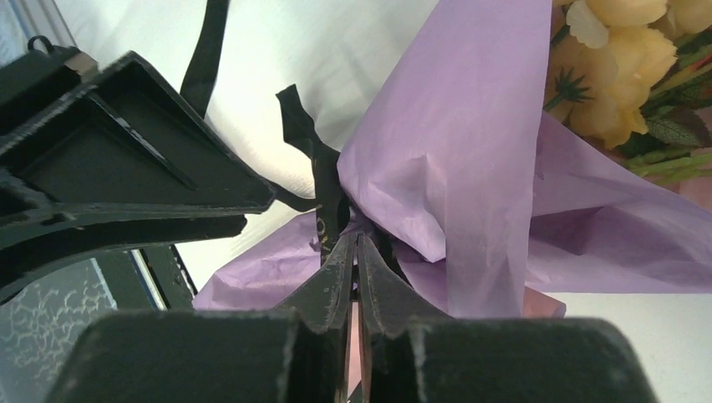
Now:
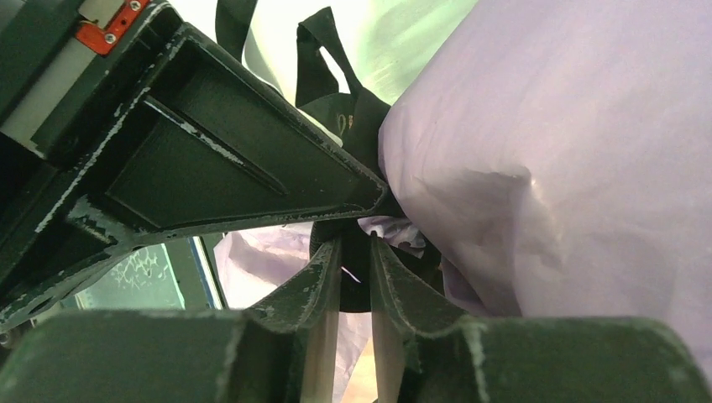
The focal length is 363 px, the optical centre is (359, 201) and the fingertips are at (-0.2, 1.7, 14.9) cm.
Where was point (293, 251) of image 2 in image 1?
[271, 281]
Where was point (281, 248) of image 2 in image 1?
[260, 281]
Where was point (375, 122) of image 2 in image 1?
[335, 158]
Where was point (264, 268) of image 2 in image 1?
[247, 301]
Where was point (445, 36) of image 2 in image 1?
[379, 88]
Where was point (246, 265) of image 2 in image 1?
[231, 303]
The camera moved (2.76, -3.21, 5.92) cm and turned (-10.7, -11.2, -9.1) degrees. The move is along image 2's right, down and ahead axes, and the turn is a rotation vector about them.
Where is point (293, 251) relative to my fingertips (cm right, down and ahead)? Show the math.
Match in image 1: (271, 281)
Lens distortion: small
Corrected for the turn = (271, 281) rotated by (10.7, 11.2, 9.1) degrees = (339, 202)
Disparity in y = 202 - 251 = -49 px
Pixels from centre = 202 - 201 = 1 px
Depth = (focal length × move down - pixels from centre × move ahead) / disparity = (363 × (-3.21) - 1 × 5.92) / (-49) = (-1165.23 - 5.92) / (-49) = -1171.15 / (-49) = 23.9 cm
Right of the camera = (x - centre x) × depth / focal length = (293 - 359) × 23.9 / 363 = -4.3 cm
Down from the camera = (y - centre y) × depth / focal length = (251 - 201) × 23.9 / 363 = 3.3 cm
From the fingertips = (right, down, depth) - fingertips = (-4.3, 3.3, 23.9) - (-0.2, 1.7, 14.9) = (-4.1, 1.6, 9.0) cm
Between the fingers? no
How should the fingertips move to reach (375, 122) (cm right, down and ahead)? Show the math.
Match in image 1: (335, 158)
Lens distortion: small
Corrected for the turn = (335, 158) rotated by (10.7, 11.2, 9.1) degrees = (420, 89)
Disparity in x = 420 - 375 = 45 px
Pixels from centre = 420 - 359 = 61 px
Depth = (focal length × move right - pixels from centre × move ahead) / disparity = (363 × 2.76 - 61 × 5.92) / 45 = (1001.88 - 361.12) / 45 = 640.76 / 45 = 14.2 cm
Right of the camera = (x - centre x) × depth / focal length = (375 - 359) × 14.2 / 363 = 0.6 cm
Down from the camera = (y - centre y) × depth / focal length = (122 - 201) × 14.2 / 363 = -3.1 cm
From the fingertips = (right, down, depth) - fingertips = (0.6, -3.1, 14.2) - (-0.2, 1.7, 14.9) = (0.8, -4.8, -0.7) cm
Between the fingers? no
